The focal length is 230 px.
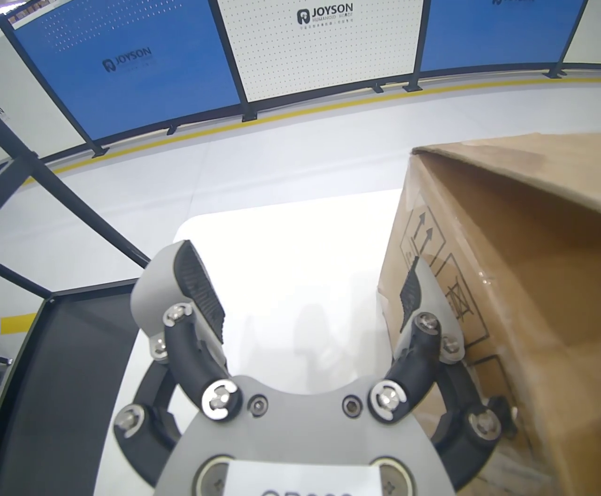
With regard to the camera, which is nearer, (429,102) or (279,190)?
(279,190)

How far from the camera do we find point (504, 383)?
71 millimetres

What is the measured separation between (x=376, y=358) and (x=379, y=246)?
12.9cm

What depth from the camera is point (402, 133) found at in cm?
151.4

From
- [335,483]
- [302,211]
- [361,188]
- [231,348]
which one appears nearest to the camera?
[335,483]

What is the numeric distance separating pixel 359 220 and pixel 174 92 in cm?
220.7

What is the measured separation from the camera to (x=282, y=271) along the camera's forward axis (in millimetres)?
274

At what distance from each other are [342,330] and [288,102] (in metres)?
2.158

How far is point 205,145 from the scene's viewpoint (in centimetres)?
179.1

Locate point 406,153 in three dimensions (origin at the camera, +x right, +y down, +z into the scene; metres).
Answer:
(0.631, -0.593, 1.381)

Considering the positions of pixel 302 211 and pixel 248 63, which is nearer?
pixel 302 211

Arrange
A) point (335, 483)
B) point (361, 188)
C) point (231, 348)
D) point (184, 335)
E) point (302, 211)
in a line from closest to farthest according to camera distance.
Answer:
point (335, 483), point (184, 335), point (231, 348), point (302, 211), point (361, 188)

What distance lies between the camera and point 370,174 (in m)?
1.313

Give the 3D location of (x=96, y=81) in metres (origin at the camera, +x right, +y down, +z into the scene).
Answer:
(-1.629, -1.304, 1.593)

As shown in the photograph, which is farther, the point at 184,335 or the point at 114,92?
the point at 114,92

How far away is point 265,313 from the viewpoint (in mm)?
246

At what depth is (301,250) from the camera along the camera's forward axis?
0.289 meters

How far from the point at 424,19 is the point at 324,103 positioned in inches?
36.80

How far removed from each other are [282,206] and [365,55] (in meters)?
2.046

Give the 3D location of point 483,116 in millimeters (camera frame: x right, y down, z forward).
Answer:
(1277, -949, 1523)

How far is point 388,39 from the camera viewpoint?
63.49 inches

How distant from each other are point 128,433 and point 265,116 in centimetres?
224.9

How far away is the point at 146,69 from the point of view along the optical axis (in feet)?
5.220
